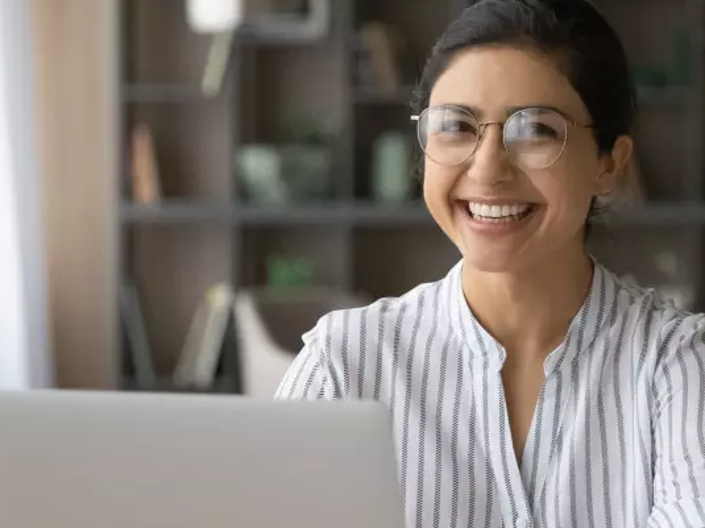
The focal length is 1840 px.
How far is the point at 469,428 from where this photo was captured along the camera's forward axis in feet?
6.07

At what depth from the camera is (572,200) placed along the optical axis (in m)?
1.79

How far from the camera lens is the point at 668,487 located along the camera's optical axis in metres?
1.76

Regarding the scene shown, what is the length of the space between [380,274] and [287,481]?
5.61 m

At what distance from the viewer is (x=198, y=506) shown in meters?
1.25

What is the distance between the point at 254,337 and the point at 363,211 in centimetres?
77

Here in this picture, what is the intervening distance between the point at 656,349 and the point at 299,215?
15.5 ft

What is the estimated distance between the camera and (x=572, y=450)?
1.83 metres

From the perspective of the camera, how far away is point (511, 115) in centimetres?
177

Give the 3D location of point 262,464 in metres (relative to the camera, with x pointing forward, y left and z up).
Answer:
(1.22, 0.06, -0.13)

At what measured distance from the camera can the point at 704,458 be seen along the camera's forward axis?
173 cm

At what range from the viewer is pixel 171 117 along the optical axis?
6.88 m

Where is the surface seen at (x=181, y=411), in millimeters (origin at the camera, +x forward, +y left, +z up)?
(1232, 113, -98)

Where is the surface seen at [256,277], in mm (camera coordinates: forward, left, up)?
(6894, 355, -49)

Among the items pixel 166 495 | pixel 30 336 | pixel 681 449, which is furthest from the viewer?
pixel 30 336

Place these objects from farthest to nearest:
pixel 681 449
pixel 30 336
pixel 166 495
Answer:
pixel 30 336 → pixel 681 449 → pixel 166 495

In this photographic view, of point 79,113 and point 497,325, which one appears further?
point 79,113

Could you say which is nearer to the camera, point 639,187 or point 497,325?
point 497,325

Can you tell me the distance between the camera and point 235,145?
661cm

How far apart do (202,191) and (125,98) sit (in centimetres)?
46

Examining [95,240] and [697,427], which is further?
[95,240]

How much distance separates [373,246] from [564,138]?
16.6 feet

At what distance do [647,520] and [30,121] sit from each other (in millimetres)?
4386
